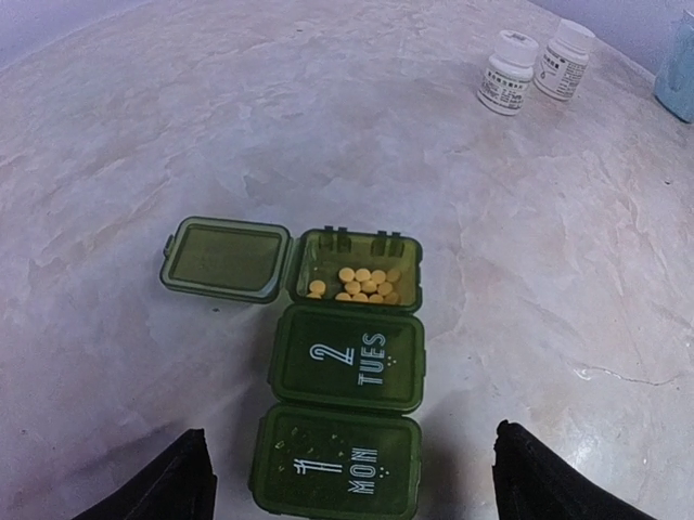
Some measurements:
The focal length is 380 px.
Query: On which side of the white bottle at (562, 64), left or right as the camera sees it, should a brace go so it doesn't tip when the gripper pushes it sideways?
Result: Right.
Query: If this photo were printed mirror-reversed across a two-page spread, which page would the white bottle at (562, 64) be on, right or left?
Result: Left.
